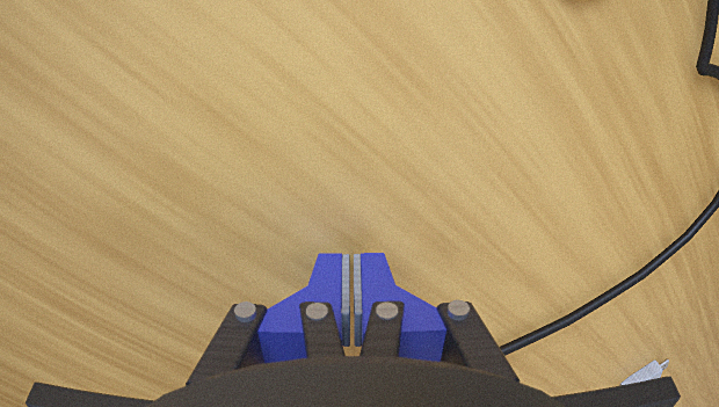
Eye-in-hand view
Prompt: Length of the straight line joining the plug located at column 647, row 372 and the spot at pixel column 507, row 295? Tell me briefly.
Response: Straight line: 14.0 centimeters.

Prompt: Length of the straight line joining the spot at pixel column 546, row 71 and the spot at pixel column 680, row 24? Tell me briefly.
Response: Straight line: 4.9 centimeters.

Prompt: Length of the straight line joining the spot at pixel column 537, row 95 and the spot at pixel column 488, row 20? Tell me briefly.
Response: Straight line: 2.5 centimeters.

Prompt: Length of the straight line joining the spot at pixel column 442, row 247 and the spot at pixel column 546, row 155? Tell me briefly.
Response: Straight line: 3.7 centimeters.

